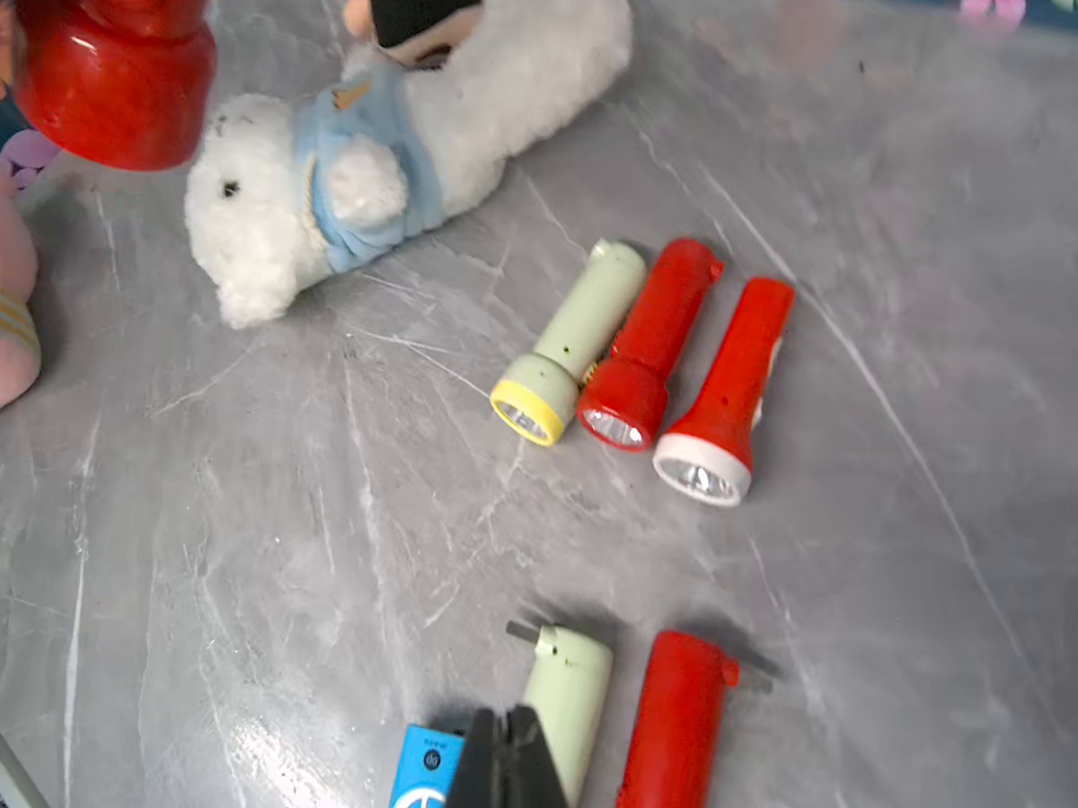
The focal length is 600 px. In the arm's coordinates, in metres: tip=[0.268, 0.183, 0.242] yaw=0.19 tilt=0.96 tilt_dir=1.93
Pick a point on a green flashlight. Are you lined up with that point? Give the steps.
Green flashlight: pixel (570, 706)
Going straight down, the gripper lands at: (596, 738)
Error right in the image ≈ -0.009 m
Error up in the image ≈ 0.012 m
Image right, in the arm's axes = (cos(yaw), sin(yaw)) = (cos(0.19), sin(0.19)) = (0.982, 0.189)
Image up, in the arm's axes = (-sin(yaw), cos(yaw)) = (-0.189, 0.982)
Move = error right * image right + error up * image up = -0.009 * (0.982, 0.189) + 0.012 * (-0.189, 0.982) = (-0.011, 0.010) m
New position = tip + move = (0.268, 0.183) + (-0.011, 0.010) = (0.257, 0.193) m
Length of the move = sqrt((-0.011)^2 + 0.010^2) = 0.015 m
Lined up (within 0.02 m)? 0.015 < 0.02, so yes
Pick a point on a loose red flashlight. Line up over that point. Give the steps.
Loose red flashlight: pixel (674, 759)
Going straight down, the gripper lands at: (596, 738)
Error right in the image ≈ 0.033 m
Error up in the image ≈ -0.006 m
Image right, in the arm's axes = (cos(yaw), sin(yaw)) = (cos(0.19), sin(0.19)) = (0.982, 0.189)
Image up, in the arm's axes = (-sin(yaw), cos(yaw)) = (-0.189, 0.982)
Move = error right * image right + error up * image up = 0.033 * (0.982, 0.189) + (-0.006) * (-0.189, 0.982) = (0.034, 0.000) m
New position = tip + move = (0.268, 0.183) + (0.034, 0.000) = (0.302, 0.183) m
Length of the move = sqrt(0.034^2 + 0.000^2) = 0.034 m
Lined up already (within 0.02 m)? 0.034 >= 0.02, so no
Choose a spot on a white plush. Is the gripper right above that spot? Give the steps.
White plush: pixel (346, 180)
Going straight down, the gripper lands at: (596, 738)
Error right in the image ≈ -0.102 m
Error up in the image ≈ 0.237 m
Image right, in the arm's axes = (cos(yaw), sin(yaw)) = (cos(0.19), sin(0.19)) = (0.982, 0.189)
Image up, in the arm's axes = (-sin(yaw), cos(yaw)) = (-0.189, 0.982)
Move = error right * image right + error up * image up = -0.102 * (0.982, 0.189) + 0.237 * (-0.189, 0.982) = (-0.145, 0.213) m
New position = tip + move = (0.268, 0.183) + (-0.145, 0.213) = (0.123, 0.396) m
Length of the move = sqrt((-0.145)^2 + 0.213^2) = 0.258 m
Lined up (within 0.02 m)? 0.258 >= 0.02, so no
